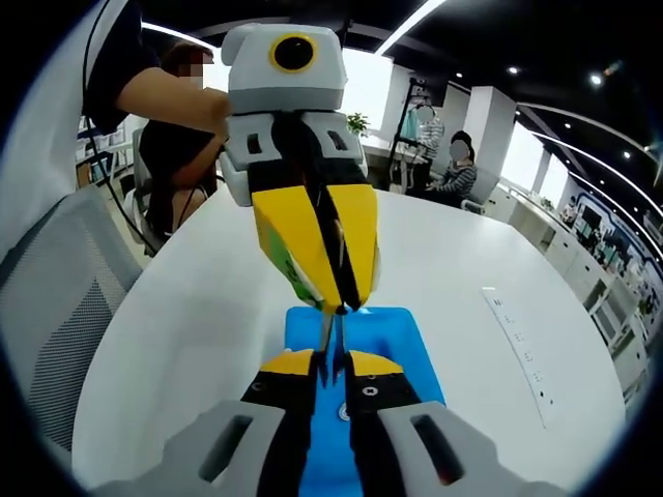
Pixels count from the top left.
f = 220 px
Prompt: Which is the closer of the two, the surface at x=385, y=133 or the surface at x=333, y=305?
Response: The surface at x=333, y=305

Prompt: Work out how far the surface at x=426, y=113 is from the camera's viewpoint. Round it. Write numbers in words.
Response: One hundred fifty-three centimetres

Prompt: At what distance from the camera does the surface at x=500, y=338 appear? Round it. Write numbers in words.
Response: Twenty-five centimetres

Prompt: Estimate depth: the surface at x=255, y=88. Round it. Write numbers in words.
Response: Ten centimetres

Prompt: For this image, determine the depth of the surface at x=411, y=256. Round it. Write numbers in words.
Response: Thirty-nine centimetres

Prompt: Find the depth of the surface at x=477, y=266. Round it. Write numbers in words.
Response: Forty centimetres

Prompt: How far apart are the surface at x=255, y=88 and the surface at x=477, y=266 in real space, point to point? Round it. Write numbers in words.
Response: Forty-nine centimetres

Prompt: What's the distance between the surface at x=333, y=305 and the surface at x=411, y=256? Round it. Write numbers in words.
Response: Thirty-six centimetres

